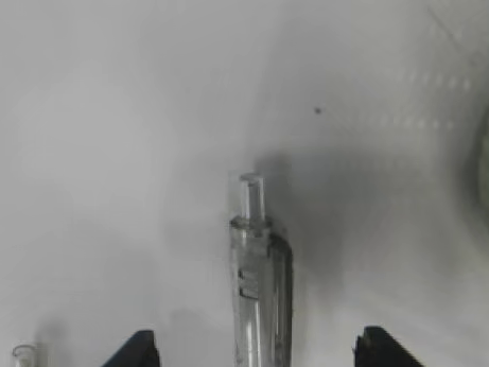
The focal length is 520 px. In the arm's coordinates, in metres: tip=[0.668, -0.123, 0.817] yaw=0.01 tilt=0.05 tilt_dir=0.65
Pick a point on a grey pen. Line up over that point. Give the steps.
Grey pen: pixel (260, 349)
Going straight down, the gripper lands at: (252, 317)
Offset right in the picture: about 0.002 m
Offset up in the picture: about -0.009 m
Picture right, in the arm's axes = (cos(yaw), sin(yaw)) = (cos(0.01), sin(0.01)) = (1.000, 0.010)
Picture up, in the arm's axes = (-sin(yaw), cos(yaw)) = (-0.010, 1.000)
Move = offset right * picture right + offset up * picture up = 0.002 * (1.000, 0.010) + (-0.009) * (-0.010, 1.000) = (0.002, -0.009) m
Target = tip + move = (0.668, -0.123) + (0.002, -0.009) = (0.670, -0.132) m
Length of the move = sqrt(0.002^2 + (-0.009)^2) = 0.009 m
Lined up before the move (within 0.02 m)? 0.009 < 0.02, so yes
